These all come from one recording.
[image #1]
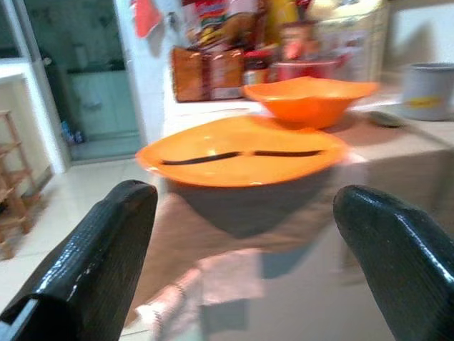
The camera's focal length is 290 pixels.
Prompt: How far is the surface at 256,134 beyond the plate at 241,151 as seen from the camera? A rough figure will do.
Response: ~57 millimetres

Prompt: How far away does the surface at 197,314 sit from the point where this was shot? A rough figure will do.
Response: ~332 millimetres

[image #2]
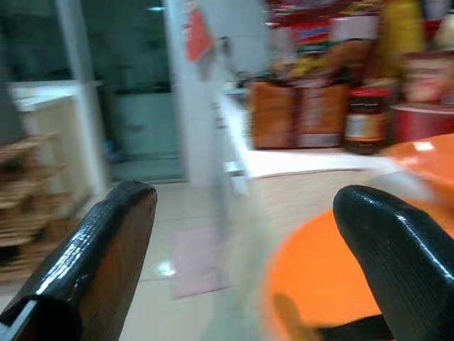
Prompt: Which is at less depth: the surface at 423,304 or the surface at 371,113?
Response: the surface at 423,304

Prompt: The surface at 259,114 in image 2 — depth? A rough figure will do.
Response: ~526 millimetres

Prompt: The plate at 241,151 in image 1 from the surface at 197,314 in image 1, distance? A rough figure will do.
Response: ~198 millimetres

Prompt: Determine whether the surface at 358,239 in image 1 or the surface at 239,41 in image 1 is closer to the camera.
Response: the surface at 358,239 in image 1

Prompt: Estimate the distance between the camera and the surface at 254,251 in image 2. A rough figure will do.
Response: ~323 millimetres

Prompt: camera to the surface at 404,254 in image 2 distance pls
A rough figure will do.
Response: ~68 millimetres

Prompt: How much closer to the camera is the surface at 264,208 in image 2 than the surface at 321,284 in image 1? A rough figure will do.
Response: 79 millimetres

